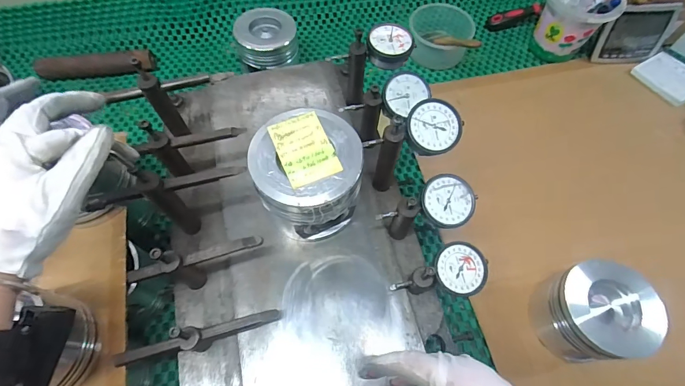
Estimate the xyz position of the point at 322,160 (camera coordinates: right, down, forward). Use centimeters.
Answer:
(-1.9, -3.2, 35.3)

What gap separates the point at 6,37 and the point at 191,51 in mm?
356

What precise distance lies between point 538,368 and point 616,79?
2.038 ft

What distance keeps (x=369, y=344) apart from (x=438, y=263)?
4.29 inches

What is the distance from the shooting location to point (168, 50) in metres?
0.786

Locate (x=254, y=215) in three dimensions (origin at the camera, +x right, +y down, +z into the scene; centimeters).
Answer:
(-10.7, 2.7, 44.1)

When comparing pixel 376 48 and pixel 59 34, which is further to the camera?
pixel 59 34

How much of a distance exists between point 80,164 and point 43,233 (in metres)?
0.050

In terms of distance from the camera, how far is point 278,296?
1.283ft

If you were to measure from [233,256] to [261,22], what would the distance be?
0.477 m

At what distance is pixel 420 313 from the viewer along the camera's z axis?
398 millimetres

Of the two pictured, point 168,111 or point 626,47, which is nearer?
point 168,111

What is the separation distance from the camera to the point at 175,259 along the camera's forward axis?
336 mm

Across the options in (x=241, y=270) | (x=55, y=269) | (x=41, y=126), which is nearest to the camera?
(x=41, y=126)

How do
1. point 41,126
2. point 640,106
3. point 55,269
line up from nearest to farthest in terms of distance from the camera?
1. point 41,126
2. point 55,269
3. point 640,106

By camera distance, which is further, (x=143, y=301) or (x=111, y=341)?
(x=143, y=301)

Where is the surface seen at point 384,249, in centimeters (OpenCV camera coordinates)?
(4.8, 6.5, 41.7)

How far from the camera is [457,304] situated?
53.7 centimetres

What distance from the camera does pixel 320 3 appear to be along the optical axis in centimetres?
83.1

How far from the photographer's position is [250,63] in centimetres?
70.2

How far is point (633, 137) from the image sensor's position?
0.720 m

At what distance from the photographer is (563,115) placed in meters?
0.724

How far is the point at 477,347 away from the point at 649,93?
2.141 ft
